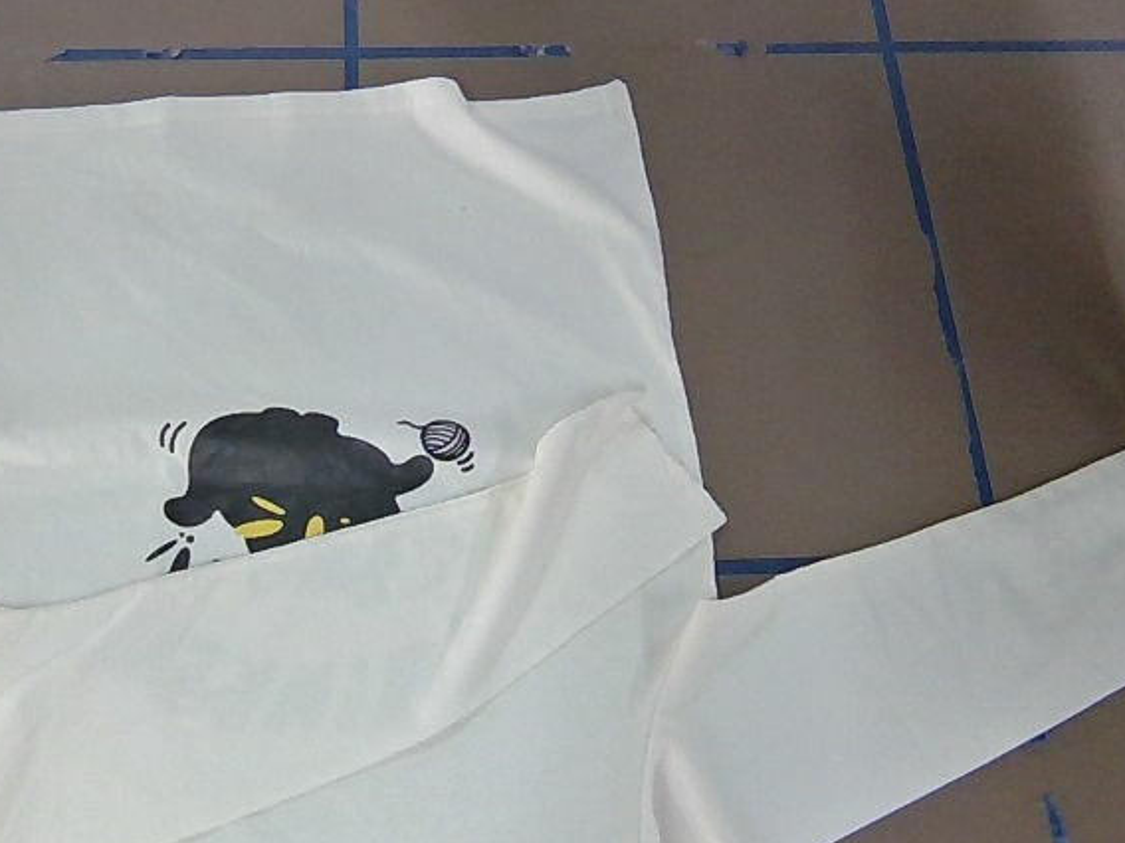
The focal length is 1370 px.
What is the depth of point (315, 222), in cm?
92.9
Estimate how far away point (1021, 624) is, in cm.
84.0
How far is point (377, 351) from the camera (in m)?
0.892
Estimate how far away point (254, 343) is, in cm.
89.1
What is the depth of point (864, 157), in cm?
98.0
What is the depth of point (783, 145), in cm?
97.9
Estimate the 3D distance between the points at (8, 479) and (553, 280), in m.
0.375
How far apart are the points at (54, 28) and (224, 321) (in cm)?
28.2
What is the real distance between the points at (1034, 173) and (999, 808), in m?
0.453
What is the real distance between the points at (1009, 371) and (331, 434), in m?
0.456
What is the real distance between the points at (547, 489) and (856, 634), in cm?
20.6
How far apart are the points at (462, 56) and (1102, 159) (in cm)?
47.1
